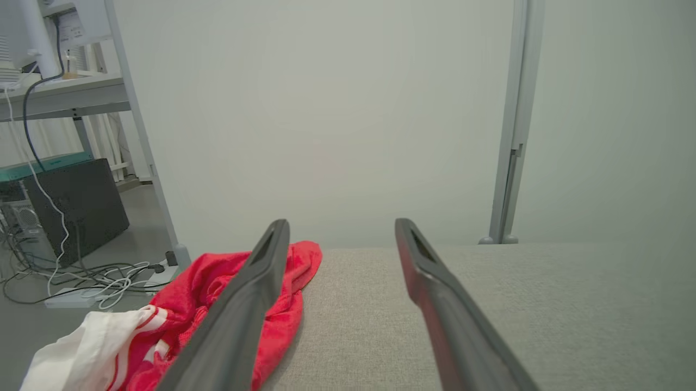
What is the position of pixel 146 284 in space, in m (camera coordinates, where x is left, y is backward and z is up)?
(0.774, -1.024, -0.372)

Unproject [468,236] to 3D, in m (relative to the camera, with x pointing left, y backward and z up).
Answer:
(-0.338, -0.735, -0.131)

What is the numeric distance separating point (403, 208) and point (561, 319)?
464 mm

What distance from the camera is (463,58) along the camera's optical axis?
606 millimetres

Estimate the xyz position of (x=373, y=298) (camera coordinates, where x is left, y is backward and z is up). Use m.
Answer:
(-0.035, -0.340, -0.139)

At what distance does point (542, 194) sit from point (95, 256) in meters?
1.96

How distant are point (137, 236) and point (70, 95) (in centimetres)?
105.9

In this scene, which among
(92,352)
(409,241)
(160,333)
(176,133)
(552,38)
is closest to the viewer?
(409,241)

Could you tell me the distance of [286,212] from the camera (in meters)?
0.76

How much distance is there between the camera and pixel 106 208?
146.4 cm

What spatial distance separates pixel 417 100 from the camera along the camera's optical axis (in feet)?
2.10

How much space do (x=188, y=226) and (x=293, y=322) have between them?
0.67 metres

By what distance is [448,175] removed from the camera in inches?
27.11

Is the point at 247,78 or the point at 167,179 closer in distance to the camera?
the point at 247,78

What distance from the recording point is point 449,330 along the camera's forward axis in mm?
59

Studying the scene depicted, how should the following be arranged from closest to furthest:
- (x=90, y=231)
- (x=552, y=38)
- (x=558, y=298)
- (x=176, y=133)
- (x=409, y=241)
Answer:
(x=409, y=241), (x=558, y=298), (x=552, y=38), (x=176, y=133), (x=90, y=231)

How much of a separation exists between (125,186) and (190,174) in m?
2.41

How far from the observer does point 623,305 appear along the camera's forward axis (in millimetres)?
286

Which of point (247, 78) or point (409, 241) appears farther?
point (247, 78)

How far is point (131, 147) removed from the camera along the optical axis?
2636 millimetres

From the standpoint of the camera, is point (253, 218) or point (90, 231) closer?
point (253, 218)

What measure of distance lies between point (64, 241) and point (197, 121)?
3.757 feet

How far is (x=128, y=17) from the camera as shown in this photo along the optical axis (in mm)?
627
